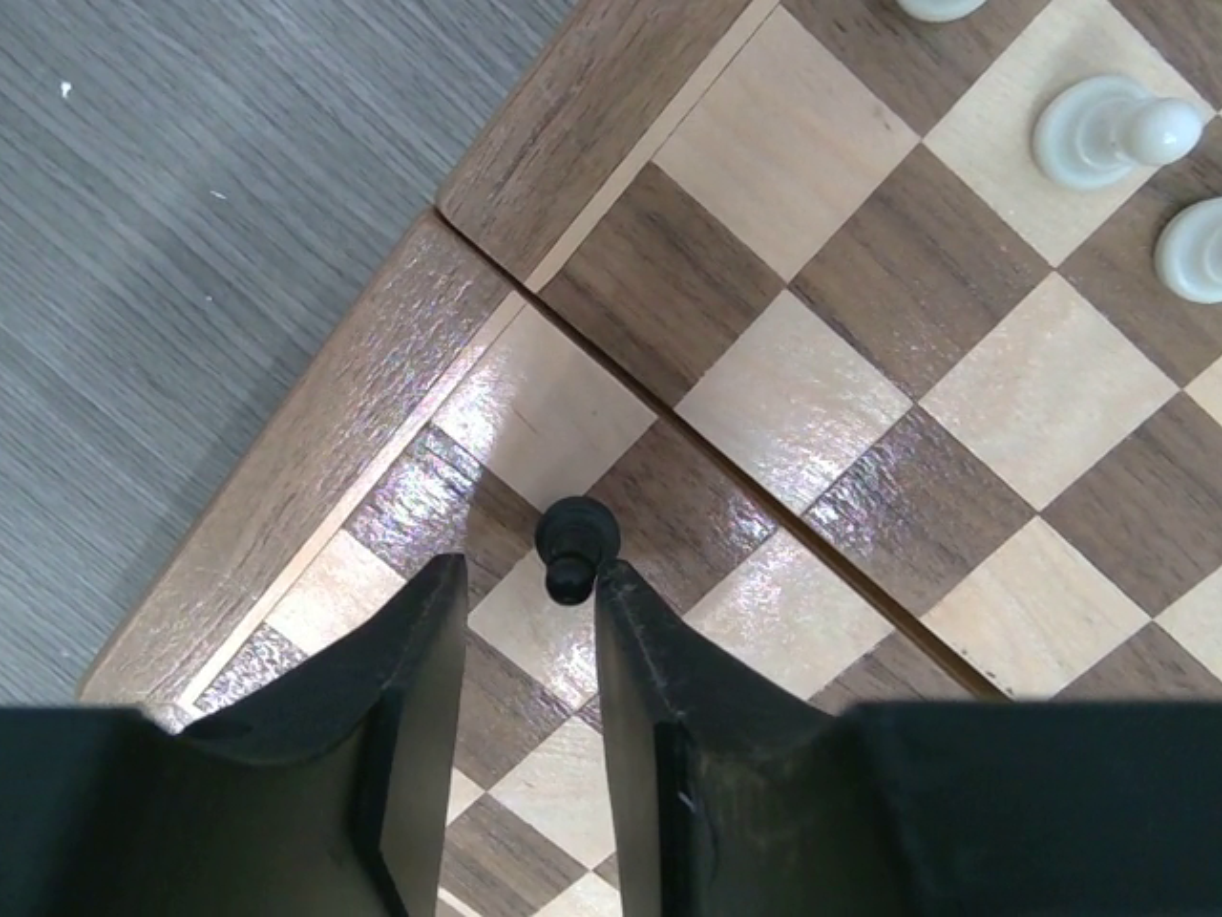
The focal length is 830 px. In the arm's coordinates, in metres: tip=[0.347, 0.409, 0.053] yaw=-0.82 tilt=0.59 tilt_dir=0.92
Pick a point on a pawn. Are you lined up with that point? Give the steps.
Pawn: at (1110, 128)
Where the gripper would land: (531, 547)
Gap right in the image: about 0.088 m
Gap up in the image: about 0.074 m
Image right, in the arm's axes = (cos(yaw), sin(yaw)) = (cos(-0.82), sin(-0.82)) = (0.682, -0.731)
Image up, in the arm's axes = (-sin(yaw), cos(yaw)) = (0.731, 0.682)
Move = gap right * image right + gap up * image up = 0.088 * (0.682, -0.731) + 0.074 * (0.731, 0.682) = (0.114, -0.014) m
Goal = tip + move = (0.347, 0.409) + (0.114, -0.014) = (0.461, 0.395) m
Distance to move = sqrt(0.114^2 + (-0.014)^2) = 0.115 m
Lined up (within 0.02 m)? 0.115 >= 0.02, so no
